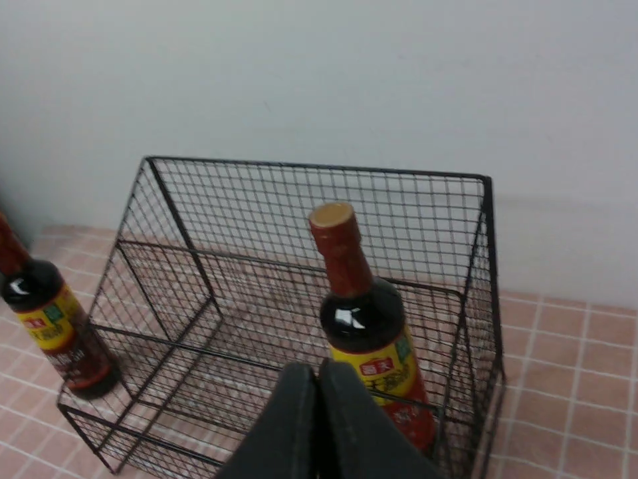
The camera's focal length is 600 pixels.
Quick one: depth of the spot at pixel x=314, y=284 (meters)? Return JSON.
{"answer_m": 0.814}
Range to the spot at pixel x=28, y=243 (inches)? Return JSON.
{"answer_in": 47.9}
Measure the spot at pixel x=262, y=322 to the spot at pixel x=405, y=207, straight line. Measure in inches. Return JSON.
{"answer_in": 9.1}
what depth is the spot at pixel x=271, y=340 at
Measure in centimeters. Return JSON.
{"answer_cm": 74.1}
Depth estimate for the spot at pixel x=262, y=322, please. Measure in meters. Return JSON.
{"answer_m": 0.769}
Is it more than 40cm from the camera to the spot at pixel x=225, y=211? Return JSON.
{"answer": true}
